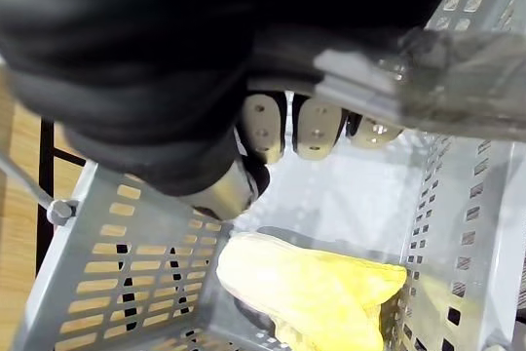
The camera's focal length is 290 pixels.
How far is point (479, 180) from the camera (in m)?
0.166
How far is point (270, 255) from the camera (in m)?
0.296
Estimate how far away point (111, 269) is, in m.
0.239
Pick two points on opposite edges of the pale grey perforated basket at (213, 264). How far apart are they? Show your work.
Actual size ≈ 27.7 cm
Edges: (43, 264), (521, 264)
Size in pixels = 521 - 43 = 478 px
